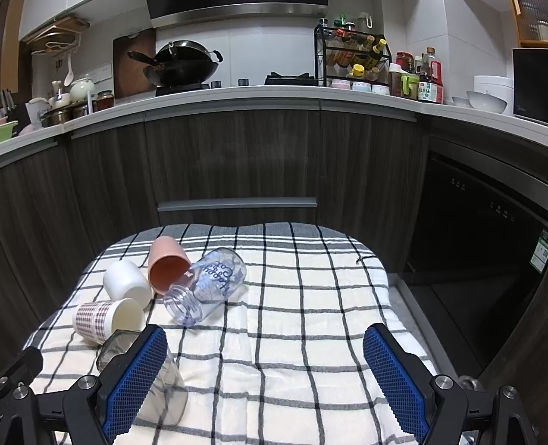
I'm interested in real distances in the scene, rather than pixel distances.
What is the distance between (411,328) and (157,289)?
967 millimetres

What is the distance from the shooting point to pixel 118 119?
0.782 m

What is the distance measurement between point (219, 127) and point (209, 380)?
76.4 cm

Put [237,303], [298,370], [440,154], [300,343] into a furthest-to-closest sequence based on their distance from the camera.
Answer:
[440,154], [237,303], [300,343], [298,370]

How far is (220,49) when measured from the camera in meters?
1.179

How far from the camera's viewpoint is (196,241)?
1.834 ft

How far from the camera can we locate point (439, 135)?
0.737 meters

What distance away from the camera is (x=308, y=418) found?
0.212m

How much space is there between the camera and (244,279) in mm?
399

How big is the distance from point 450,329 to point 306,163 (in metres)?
0.737

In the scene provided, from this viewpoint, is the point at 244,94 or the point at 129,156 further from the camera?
the point at 129,156

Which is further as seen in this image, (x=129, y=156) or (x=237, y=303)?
(x=129, y=156)

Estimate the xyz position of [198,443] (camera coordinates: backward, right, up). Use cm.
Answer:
(-18.1, -7.1, -20.9)

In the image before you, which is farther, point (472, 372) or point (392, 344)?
point (472, 372)

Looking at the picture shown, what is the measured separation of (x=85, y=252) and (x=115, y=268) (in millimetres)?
837

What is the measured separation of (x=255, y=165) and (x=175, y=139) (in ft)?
0.961

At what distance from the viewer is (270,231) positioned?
59.4 centimetres

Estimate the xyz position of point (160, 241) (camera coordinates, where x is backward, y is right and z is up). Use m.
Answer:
(-0.436, -0.199, -0.030)

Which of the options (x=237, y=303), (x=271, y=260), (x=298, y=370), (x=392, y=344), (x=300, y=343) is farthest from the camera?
(x=271, y=260)

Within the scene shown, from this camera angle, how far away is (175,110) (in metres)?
0.791

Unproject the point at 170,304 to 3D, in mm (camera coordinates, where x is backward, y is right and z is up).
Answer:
(-318, -135, -105)

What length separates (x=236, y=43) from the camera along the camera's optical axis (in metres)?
1.169

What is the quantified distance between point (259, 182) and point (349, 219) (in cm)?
36.4
